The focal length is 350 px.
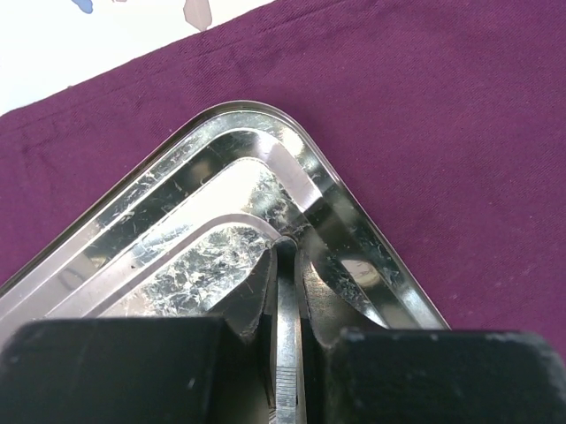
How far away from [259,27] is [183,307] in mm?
124

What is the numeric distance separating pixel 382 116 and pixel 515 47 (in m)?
0.052

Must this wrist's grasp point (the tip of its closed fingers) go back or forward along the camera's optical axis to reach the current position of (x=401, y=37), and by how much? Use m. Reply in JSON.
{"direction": "back", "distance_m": 0.020}

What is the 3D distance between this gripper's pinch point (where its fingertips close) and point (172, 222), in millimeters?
53

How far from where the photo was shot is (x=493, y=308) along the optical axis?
145 millimetres

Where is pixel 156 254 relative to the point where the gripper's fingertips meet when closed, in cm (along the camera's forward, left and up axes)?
(0.7, 5.9, 0.1)

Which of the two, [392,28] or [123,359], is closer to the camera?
[123,359]

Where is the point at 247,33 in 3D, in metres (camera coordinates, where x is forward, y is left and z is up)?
(0.136, 0.017, 0.073)

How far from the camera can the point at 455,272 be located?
0.144 meters

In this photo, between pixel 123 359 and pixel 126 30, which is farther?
pixel 126 30

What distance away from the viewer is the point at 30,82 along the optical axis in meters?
0.154

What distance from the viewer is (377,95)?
0.135 metres

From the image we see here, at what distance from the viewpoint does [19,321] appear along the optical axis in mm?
175

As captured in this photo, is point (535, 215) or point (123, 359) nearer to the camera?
point (123, 359)

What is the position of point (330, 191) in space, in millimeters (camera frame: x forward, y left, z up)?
(138, -16, 10)

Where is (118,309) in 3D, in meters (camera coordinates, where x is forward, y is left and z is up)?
(0.166, 0.082, -0.044)

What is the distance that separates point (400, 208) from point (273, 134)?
0.193ft

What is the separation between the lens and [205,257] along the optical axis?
0.506ft

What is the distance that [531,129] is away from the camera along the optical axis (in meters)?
0.130

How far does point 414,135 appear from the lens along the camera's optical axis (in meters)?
0.136

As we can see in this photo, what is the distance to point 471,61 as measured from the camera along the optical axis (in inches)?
5.03

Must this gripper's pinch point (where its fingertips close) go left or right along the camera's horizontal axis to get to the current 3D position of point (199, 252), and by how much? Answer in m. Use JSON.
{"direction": "left", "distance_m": 0.039}

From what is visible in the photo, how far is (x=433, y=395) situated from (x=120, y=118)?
0.521 feet

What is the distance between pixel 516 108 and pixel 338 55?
0.229ft

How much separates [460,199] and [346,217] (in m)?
0.046
